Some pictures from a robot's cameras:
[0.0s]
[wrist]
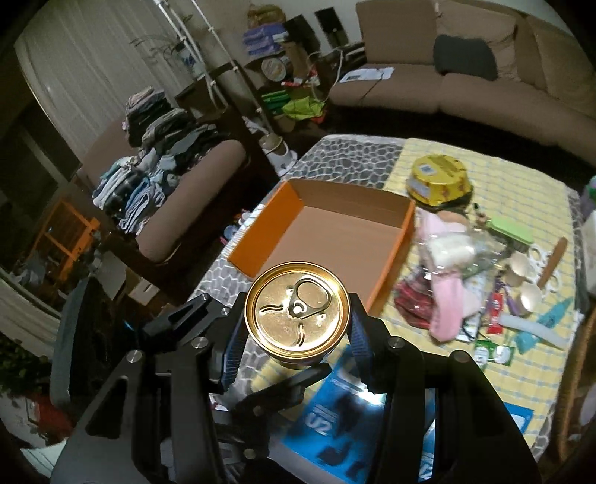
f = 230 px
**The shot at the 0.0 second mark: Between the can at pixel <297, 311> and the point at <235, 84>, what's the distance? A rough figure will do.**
184 cm

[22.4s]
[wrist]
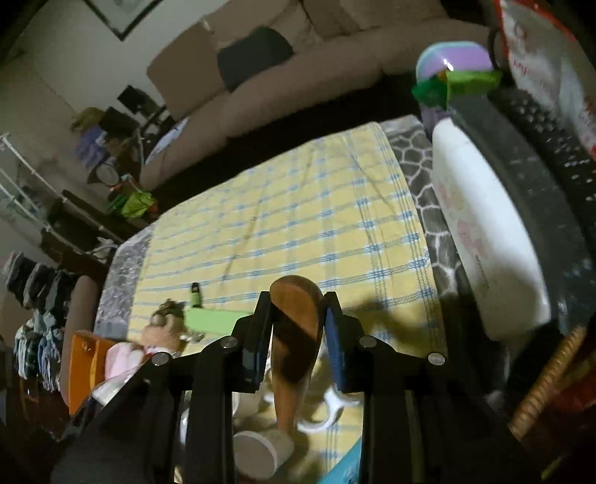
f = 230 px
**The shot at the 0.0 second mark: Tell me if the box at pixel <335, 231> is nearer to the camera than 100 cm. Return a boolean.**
True

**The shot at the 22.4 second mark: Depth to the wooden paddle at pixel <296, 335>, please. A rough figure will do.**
11 cm

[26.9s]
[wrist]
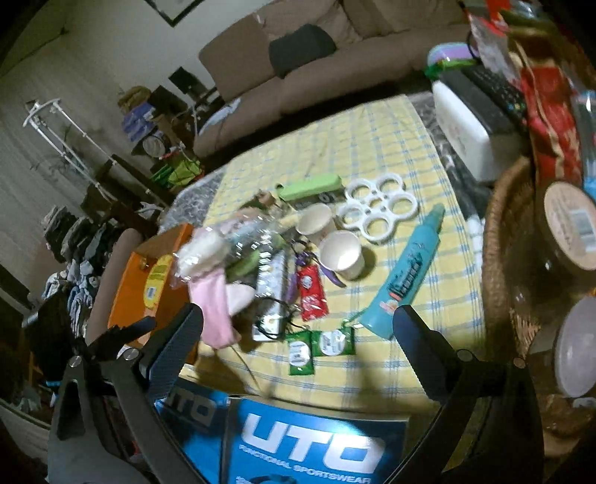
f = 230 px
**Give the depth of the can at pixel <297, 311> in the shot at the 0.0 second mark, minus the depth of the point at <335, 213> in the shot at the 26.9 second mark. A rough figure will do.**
-23 cm

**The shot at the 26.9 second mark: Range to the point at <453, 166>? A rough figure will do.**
26 cm

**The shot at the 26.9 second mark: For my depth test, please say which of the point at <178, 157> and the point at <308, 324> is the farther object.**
The point at <178, 157>

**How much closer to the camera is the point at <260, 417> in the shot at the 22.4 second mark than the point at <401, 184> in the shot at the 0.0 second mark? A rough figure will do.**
33 cm

